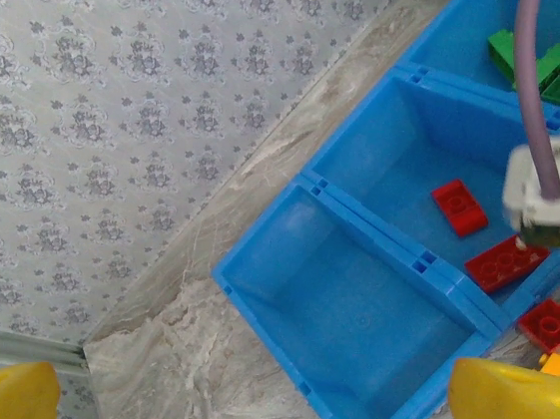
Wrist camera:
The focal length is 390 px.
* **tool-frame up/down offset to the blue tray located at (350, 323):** down: 8.4 inches
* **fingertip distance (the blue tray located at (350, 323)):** 15.0 inches
